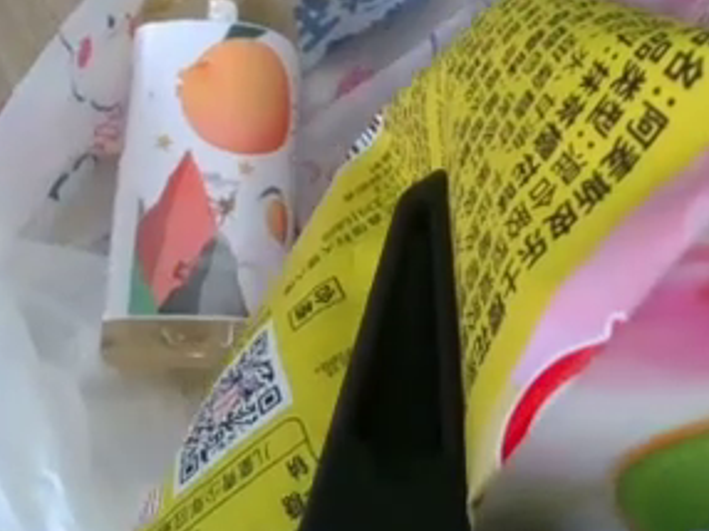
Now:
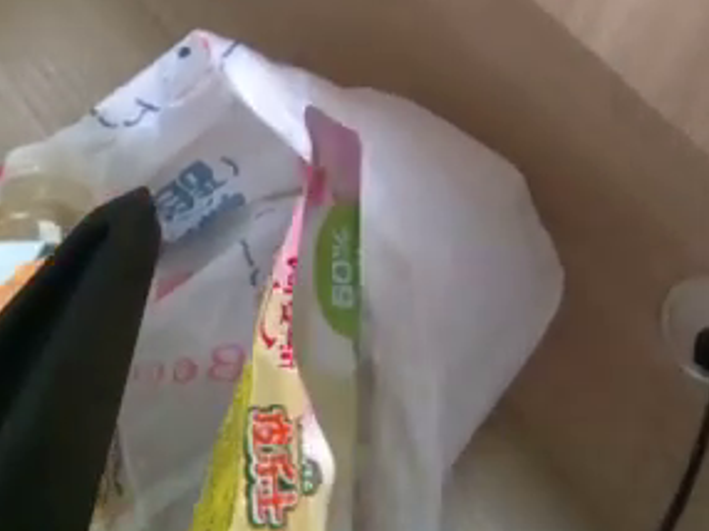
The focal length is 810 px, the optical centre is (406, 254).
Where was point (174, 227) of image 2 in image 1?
[358, 18]
